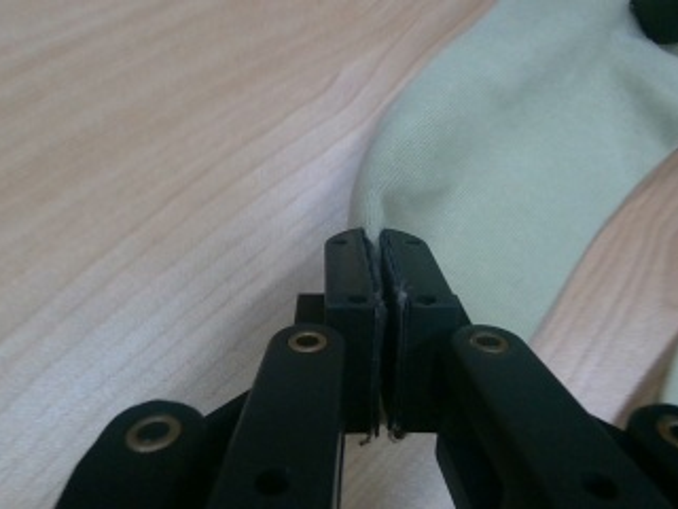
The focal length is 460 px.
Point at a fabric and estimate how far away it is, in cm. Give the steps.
Location: (551, 107)
Edge pixels: (441, 54), (609, 213)
Span in the image = sqrt((609 - 441)^2 + (213 - 54)^2) = 231 px
Real span: about 7.1 cm
Depth = focal length * real span / span in the image = 460 * 7.1 / 231 = 14.1 cm
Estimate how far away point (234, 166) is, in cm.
14.7
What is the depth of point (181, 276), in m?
0.130
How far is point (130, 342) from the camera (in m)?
0.122
